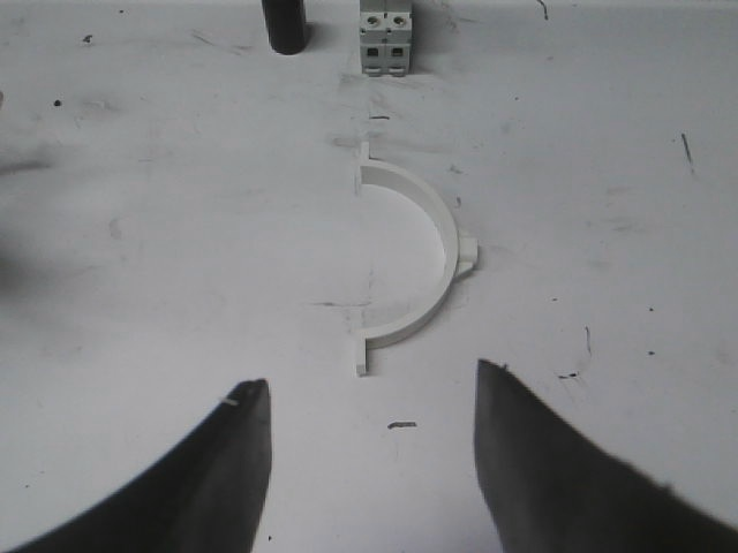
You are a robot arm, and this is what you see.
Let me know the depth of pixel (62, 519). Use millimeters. Roughly 296 millimeters.
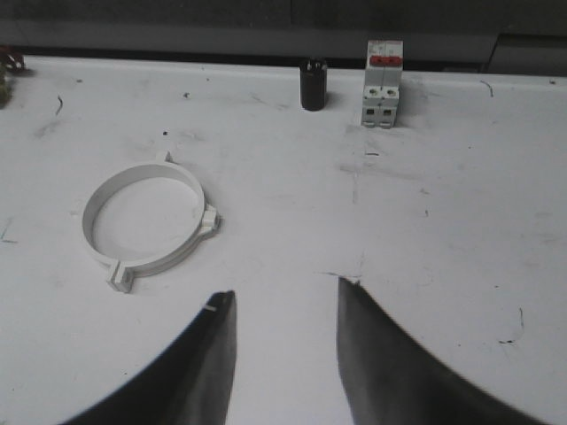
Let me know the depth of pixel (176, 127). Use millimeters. Roughly 508 millimeters.
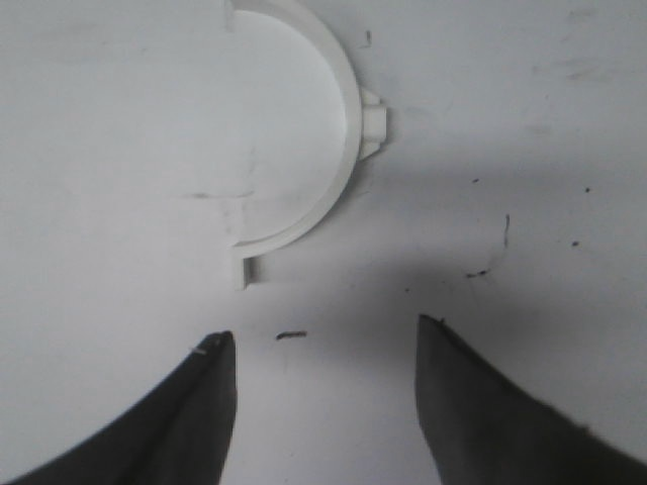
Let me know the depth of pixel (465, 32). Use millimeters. Roughly 251 millimeters.
